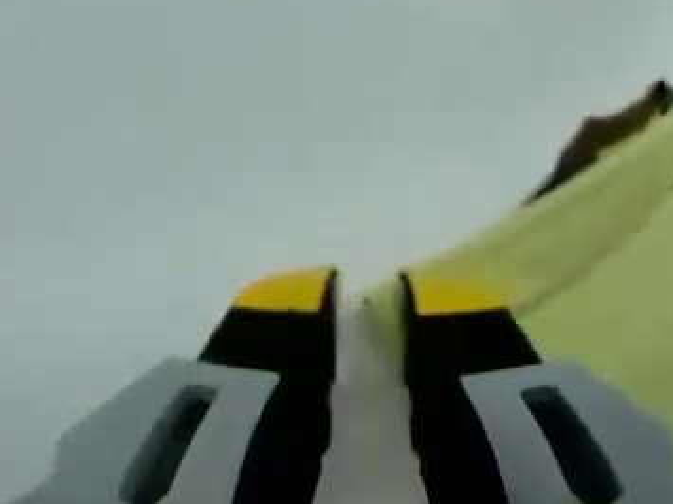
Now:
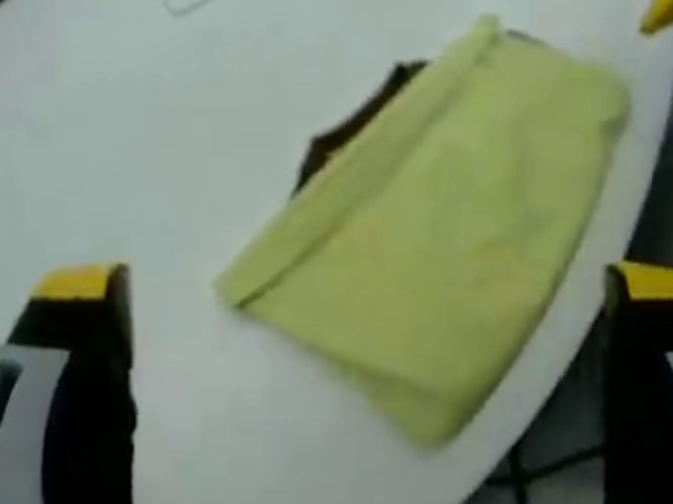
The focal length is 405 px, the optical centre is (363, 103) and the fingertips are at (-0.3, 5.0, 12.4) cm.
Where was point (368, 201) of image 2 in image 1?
[618, 247]
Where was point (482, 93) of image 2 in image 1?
out of view
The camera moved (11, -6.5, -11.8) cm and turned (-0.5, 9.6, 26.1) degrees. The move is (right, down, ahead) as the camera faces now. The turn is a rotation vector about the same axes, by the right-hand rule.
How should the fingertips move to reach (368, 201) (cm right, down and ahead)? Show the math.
Match in image 1: (618, 247)
Lens distortion: too large to triangulate
Depth ~ 28.8 cm
Right of the camera ~ 0.4 cm
Down from the camera ~ 7.2 cm
Offset = (right, down, depth) - fingertips = (0.4, 7.2, 28.8) - (-0.3, 5.0, 12.4) = (0.7, 2.2, 16.4) cm
Between the fingers? no
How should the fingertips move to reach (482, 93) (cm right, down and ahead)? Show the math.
Match in image 1: out of view, so can't triangulate
Depth ~ 35.6 cm
Right of the camera ~ 10.8 cm
Down from the camera ~ -0.9 cm
Offset = (right, down, depth) - fingertips = (10.8, -0.9, 35.6) - (-0.3, 5.0, 12.4) = (11.1, -5.9, 23.2) cm
Between the fingers? no
